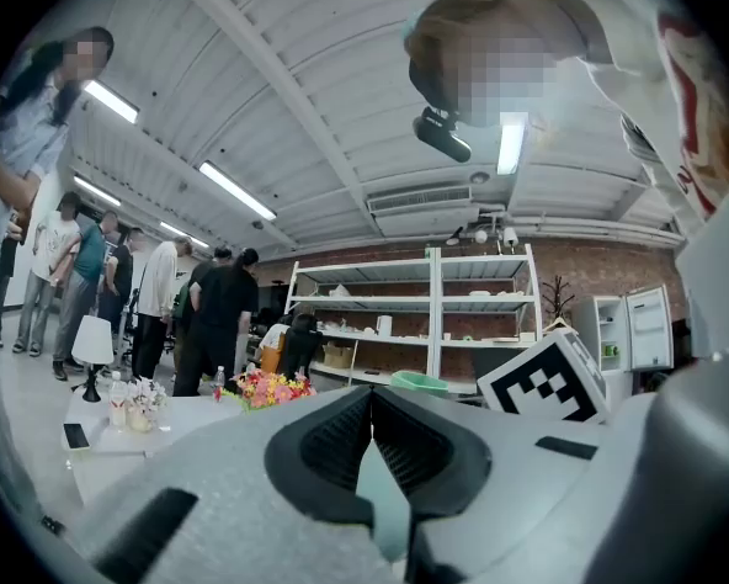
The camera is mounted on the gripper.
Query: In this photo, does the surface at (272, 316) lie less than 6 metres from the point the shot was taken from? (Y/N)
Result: Y
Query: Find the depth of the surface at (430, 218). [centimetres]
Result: 248 centimetres.
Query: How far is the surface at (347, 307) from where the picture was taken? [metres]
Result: Roughly 2.91 metres from the viewpoint.
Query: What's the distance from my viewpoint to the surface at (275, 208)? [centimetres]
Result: It's 314 centimetres away.
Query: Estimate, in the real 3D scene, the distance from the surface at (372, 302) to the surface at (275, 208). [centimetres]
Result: 257 centimetres
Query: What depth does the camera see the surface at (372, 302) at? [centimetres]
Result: Maybe 235 centimetres.
